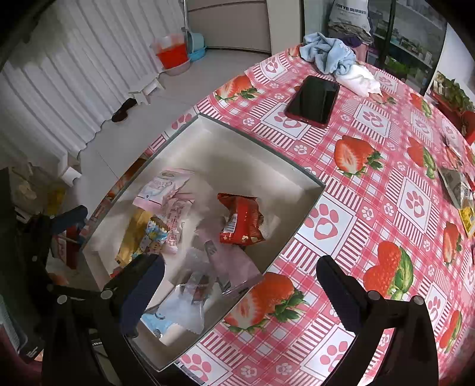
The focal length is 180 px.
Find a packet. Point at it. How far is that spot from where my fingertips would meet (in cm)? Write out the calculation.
Where the fingertips would meet: at (240, 253), depth ≈ 12.9 cm
Packet: at (241, 229), depth ≈ 17.2 cm
Ahead = object depth - fingertip depth = 17.2 - 12.9 = 4.3 cm
Right of the fingertips ≈ 0.1 cm
Down from the fingertips ≈ -1.1 cm
Distance = √(ahead² + right² + down²) = √(4.3² + 0.1² + (-1.1)²) = 4.4 cm
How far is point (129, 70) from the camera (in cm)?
123.1
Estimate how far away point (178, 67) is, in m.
1.41
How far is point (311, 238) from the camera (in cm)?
19.8
